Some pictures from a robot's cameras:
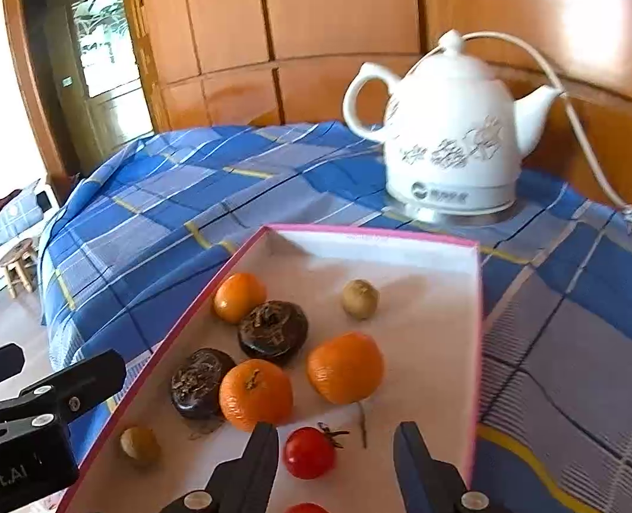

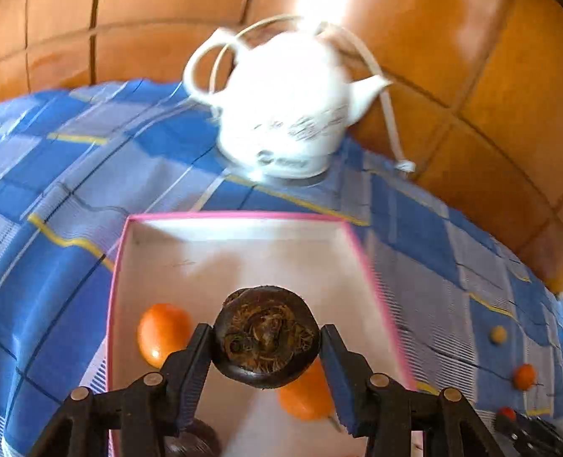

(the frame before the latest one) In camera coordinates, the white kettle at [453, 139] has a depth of thirty-one centimetres.
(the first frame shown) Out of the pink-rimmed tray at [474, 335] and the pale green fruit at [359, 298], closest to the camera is the pink-rimmed tray.
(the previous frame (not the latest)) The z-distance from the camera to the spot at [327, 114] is seventy centimetres.
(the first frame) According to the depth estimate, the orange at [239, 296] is twenty-five centimetres from the camera.
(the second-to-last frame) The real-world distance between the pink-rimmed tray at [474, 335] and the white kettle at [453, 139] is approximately nineteen centimetres.
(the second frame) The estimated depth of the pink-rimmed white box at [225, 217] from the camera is twenty centimetres.
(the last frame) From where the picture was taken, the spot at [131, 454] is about three centimetres away.
